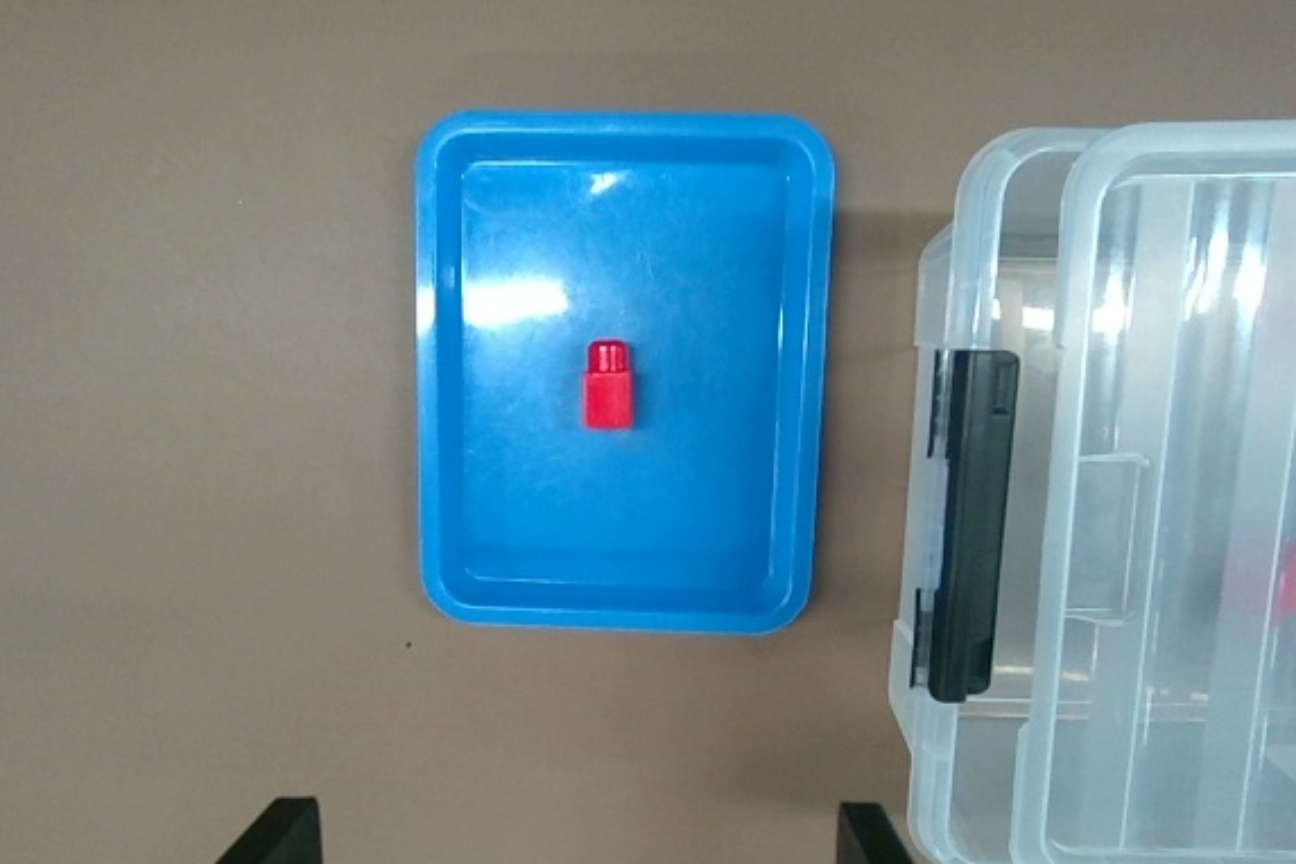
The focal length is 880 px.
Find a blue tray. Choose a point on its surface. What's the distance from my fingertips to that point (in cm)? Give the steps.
Where the fingertips would meet: at (578, 854), depth: about 16.4 cm
Blue tray: at (668, 236), depth: about 58.1 cm
Ahead = object depth - fingertip depth = 58.1 - 16.4 = 41.7 cm
Right of the fingertips: about 3.3 cm
Down from the fingertips: about -25.2 cm
Straight-line distance = sqrt(ahead^2 + right^2 + down^2) = sqrt(41.7^2 + 3.3^2 + (-25.2)^2) = 48.8 cm
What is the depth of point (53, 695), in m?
0.654
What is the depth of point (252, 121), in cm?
57.8
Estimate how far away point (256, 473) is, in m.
0.620
